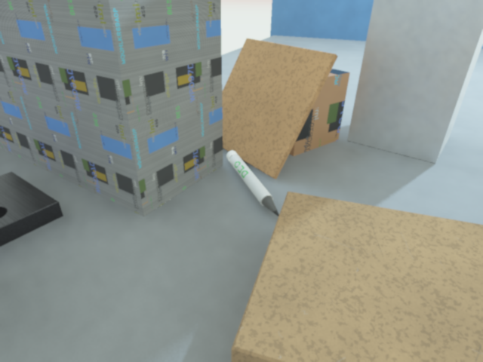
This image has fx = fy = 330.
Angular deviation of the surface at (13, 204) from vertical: 90 deg
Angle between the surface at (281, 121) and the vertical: 32 deg
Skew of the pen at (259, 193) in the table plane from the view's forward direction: 21 deg
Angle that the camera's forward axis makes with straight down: 60 deg
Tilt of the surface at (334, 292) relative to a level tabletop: 0 deg
